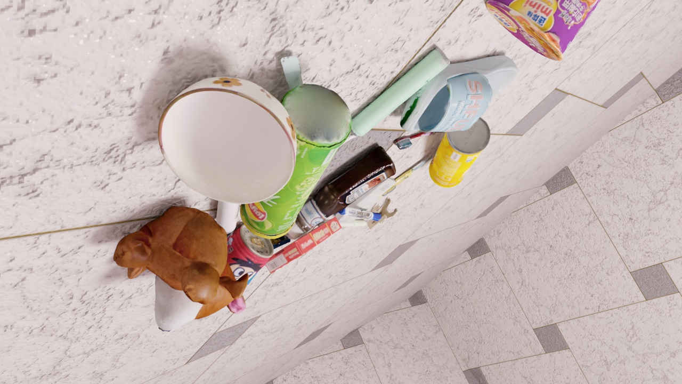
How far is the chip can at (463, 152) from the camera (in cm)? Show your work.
Opposite edges: (481, 118), (435, 183)
Physical size across the line of sight ≈ 14.2 cm
Size in pixels = √((481 - 435)² + (183 - 118)²) = 80 px
Focal length ≈ 490 px
Distance from the camera = focal length × physical size / size in pixels = 490 × 14.2 / 80 = 87.0 cm
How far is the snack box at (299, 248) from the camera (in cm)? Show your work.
Opposite edges: (267, 268), (339, 222)
Physical size across the line of sight ≈ 14.2 cm
Size in pixels = √((339 - 267)² + (268 - 222)²) = 85 px
Distance from the camera = focal length × physical size / size in pixels = 490 × 14.2 / 85 = 81.9 cm
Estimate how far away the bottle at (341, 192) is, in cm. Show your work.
Opposite edges: (286, 235), (392, 162)
Physical size across the line of sight ≈ 20.1 cm
Size in pixels = √((392 - 286)² + (235 - 162)²) = 129 px
Distance from the camera = focal length × physical size / size in pixels = 490 × 20.1 / 129 = 76.3 cm
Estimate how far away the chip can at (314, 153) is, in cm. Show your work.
Opposite edges: (327, 88), (268, 238)
Physical size across the line of sight ≈ 17.6 cm
Size in pixels = √((327 - 268)² + (238 - 88)²) = 161 px
Distance from the camera = focal length × physical size / size in pixels = 490 × 17.6 / 161 = 53.6 cm
